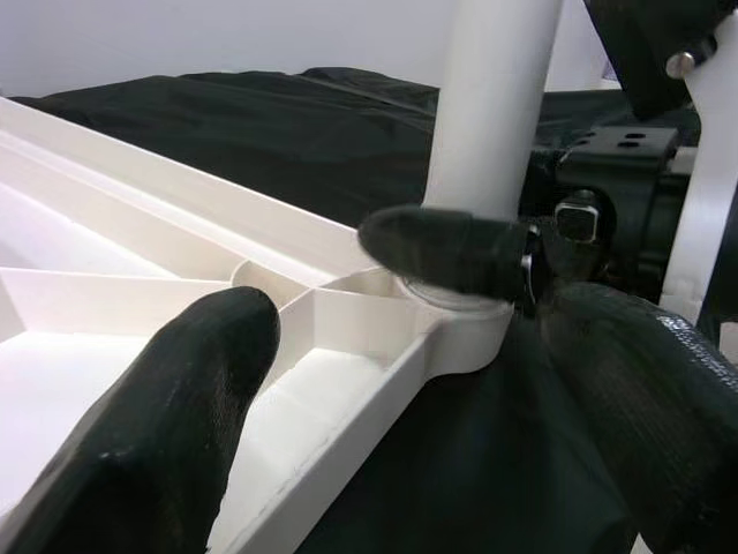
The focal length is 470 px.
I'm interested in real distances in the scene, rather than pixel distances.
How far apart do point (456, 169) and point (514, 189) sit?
0.81 inches

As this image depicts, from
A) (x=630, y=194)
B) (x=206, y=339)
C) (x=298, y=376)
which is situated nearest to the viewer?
(x=206, y=339)

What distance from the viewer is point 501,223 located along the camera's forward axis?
5.32 inches

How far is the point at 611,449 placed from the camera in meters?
0.073

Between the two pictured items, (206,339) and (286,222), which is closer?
(206,339)

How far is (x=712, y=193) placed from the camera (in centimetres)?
10.9

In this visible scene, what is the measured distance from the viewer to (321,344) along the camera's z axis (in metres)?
0.192

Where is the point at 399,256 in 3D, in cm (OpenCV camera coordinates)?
(0.8, -0.6, 15.1)

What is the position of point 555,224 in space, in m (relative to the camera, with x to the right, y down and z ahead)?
(0.053, -0.015, 0.138)

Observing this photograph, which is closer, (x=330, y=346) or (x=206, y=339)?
(x=206, y=339)

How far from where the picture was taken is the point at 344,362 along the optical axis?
188 millimetres

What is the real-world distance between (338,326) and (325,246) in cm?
4.1

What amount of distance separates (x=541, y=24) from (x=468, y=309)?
9.2 centimetres

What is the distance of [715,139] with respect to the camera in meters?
0.106

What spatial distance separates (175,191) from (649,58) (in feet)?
0.708

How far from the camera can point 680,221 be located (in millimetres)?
115

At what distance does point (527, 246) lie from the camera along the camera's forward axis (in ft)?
0.429

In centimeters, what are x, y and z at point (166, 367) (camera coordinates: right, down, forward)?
(-2.8, 1.2, 6.3)

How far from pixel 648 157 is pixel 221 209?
18.6 cm

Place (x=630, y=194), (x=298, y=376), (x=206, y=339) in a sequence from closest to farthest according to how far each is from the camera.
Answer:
1. (x=206, y=339)
2. (x=630, y=194)
3. (x=298, y=376)

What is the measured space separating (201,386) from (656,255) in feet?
0.384

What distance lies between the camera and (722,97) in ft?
0.337
